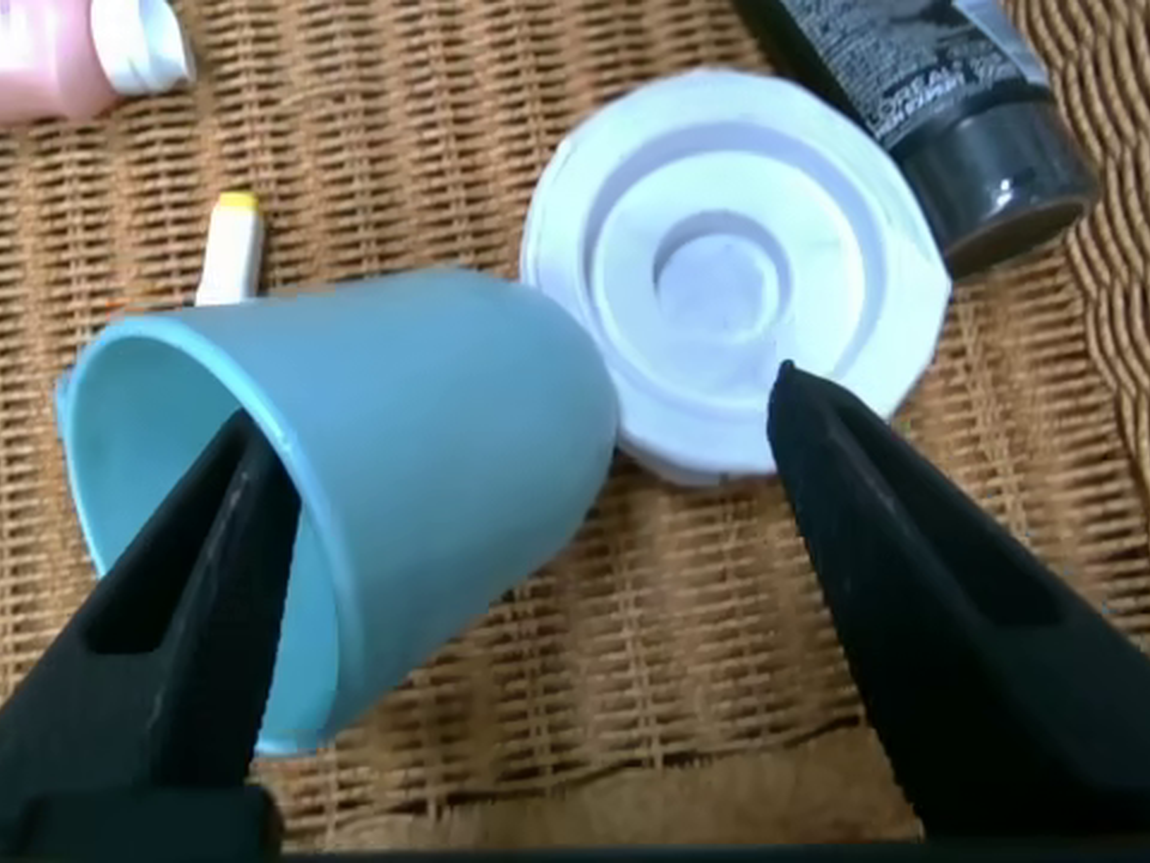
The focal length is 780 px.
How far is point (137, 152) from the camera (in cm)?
23.3
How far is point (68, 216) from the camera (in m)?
0.23
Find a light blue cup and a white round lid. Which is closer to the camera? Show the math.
Light blue cup: at (418, 379), depth ≈ 11.9 cm
White round lid: at (144, 58), depth ≈ 21.4 cm
Depths: 11.9 < 21.4
Closer: light blue cup
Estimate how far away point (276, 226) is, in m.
0.23
